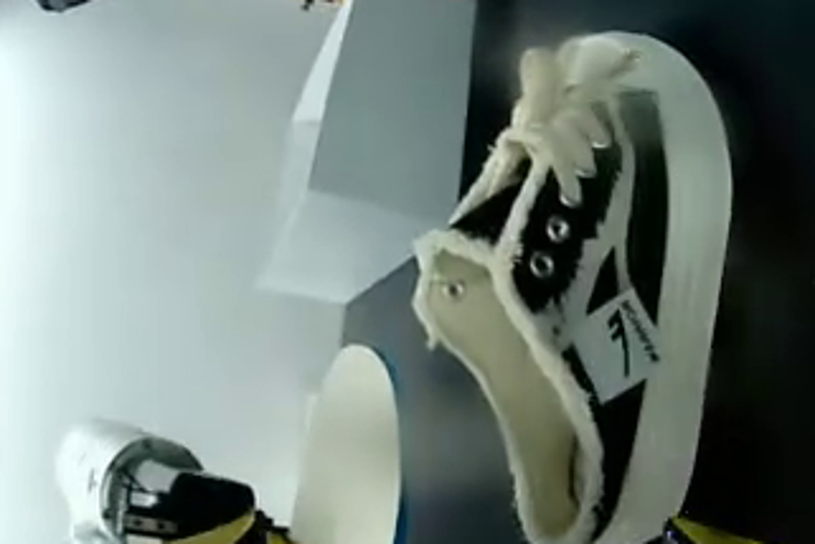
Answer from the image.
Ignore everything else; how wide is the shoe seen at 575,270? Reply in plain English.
Around 13.0 centimeters across.
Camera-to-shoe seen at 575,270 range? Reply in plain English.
The depth is 19.8 centimeters.
